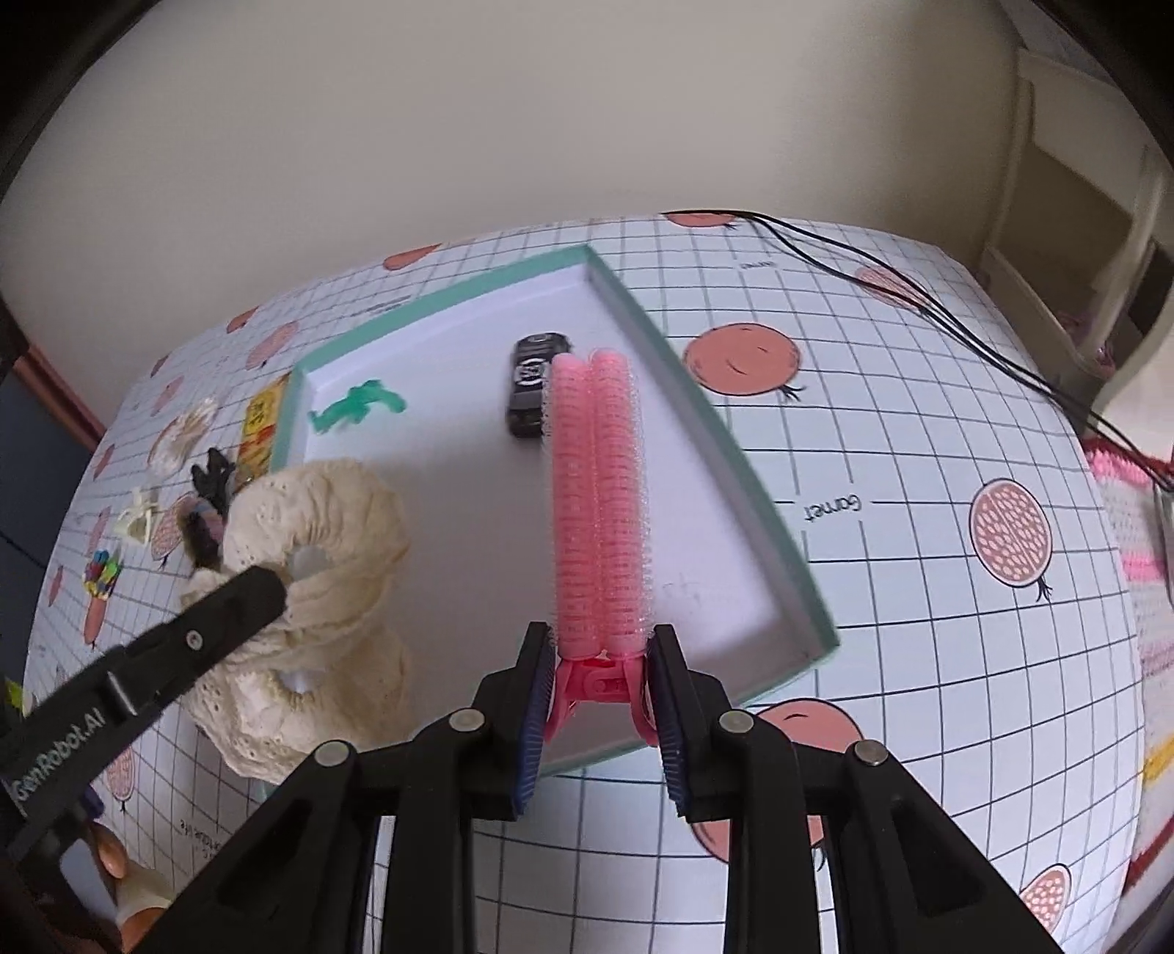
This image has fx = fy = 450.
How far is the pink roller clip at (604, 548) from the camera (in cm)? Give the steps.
Actual size: about 2.3 cm
Edge pixels: (555, 548), (647, 548)
Size in pixels = 647 - 555 = 92 px
Distance from the camera = focal length * actual size / size in pixels = 450 * 2.3 / 92 = 11.2 cm
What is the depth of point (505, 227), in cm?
40.6
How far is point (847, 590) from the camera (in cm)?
16.5
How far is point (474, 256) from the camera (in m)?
0.352
